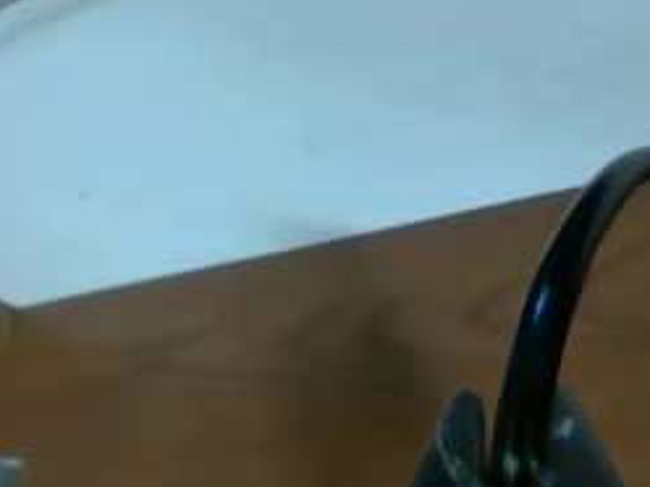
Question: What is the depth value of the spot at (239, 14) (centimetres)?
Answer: 61.0

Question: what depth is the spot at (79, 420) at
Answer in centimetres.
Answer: 101.3

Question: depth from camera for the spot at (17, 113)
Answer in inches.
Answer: 30.8

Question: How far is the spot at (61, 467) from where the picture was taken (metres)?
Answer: 0.992

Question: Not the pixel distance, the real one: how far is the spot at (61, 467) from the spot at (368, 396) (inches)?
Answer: 15.6

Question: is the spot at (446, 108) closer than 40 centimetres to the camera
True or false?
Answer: false

